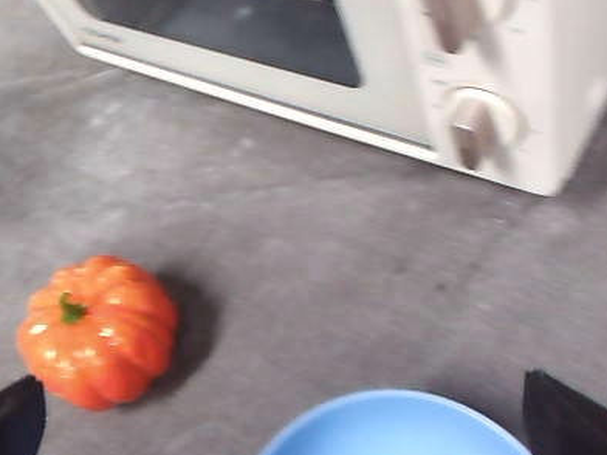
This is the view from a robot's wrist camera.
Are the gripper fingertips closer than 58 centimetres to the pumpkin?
Yes.
